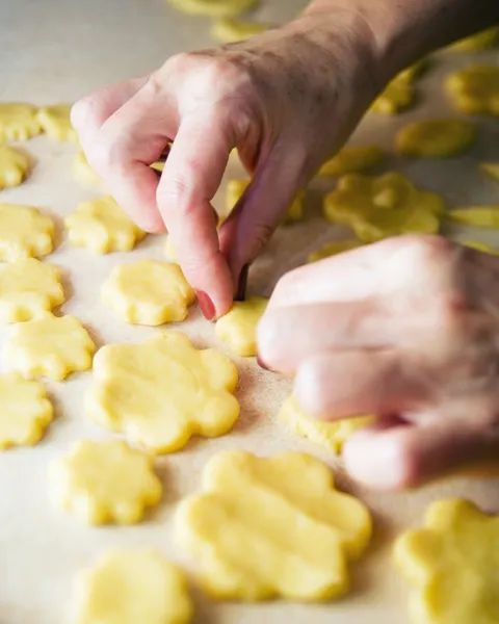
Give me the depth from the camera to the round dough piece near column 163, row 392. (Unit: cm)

55.2 cm

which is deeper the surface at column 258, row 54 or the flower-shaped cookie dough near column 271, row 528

the surface at column 258, row 54

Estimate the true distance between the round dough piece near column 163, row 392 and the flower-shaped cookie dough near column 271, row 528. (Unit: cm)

8.4 cm

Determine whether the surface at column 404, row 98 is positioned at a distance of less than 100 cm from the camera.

yes

